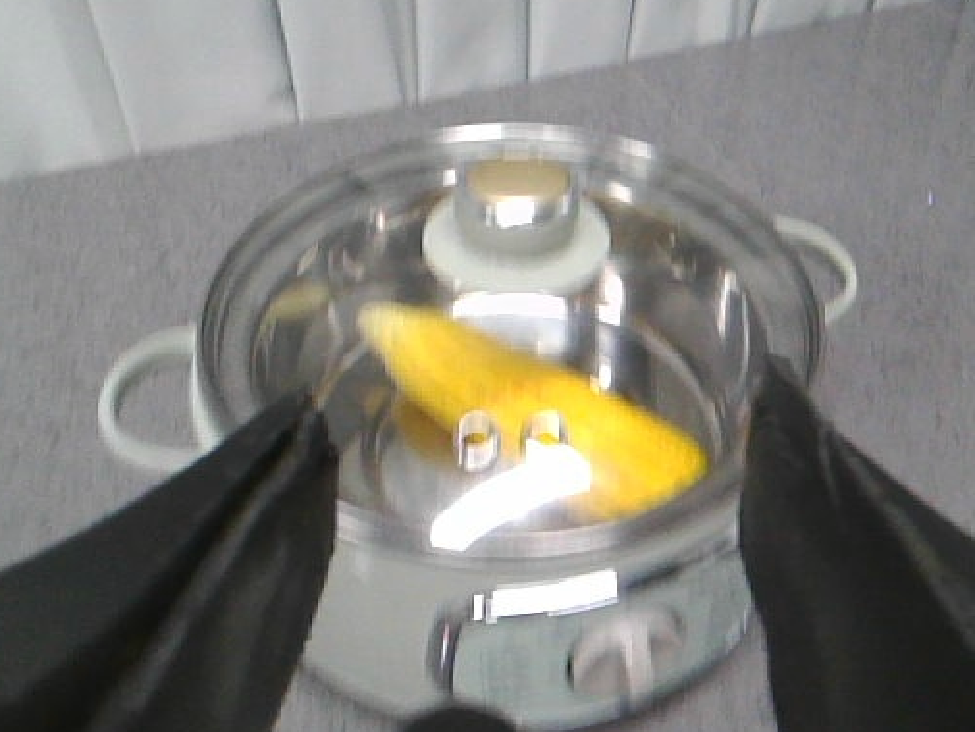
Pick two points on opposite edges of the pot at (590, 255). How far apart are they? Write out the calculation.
Actual size ≈ 25.5 cm
Edge pixels: (361, 700), (549, 125)
Size in the image = √((549 − 361)² + (700 − 125)²) = 605 px
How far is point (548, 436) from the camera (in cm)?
37.5
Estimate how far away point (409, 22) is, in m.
0.71
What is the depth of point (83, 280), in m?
0.57
